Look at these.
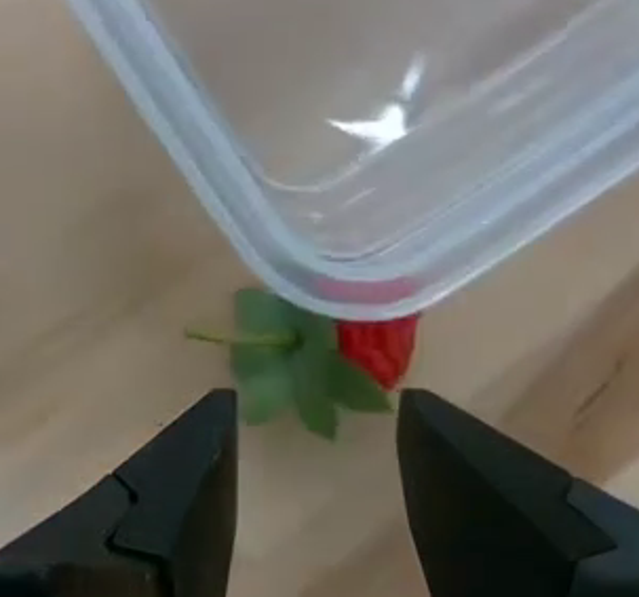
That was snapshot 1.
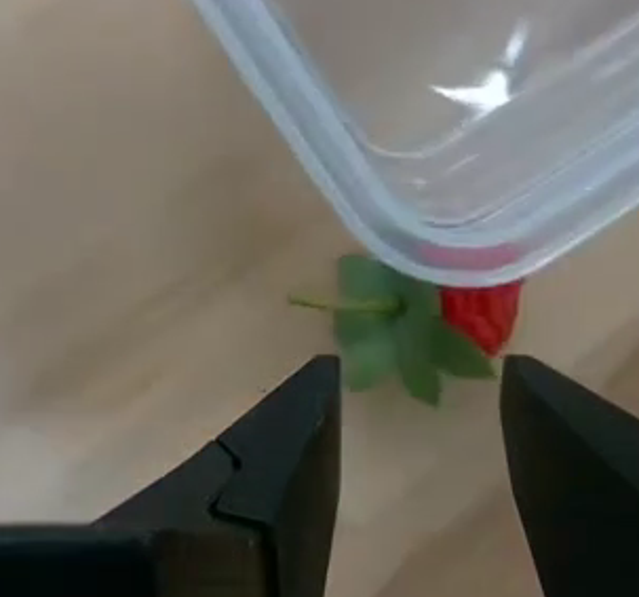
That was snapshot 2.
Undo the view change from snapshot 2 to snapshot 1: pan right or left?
left
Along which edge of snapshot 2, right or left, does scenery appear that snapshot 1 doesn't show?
left
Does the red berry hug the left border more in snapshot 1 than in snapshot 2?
yes
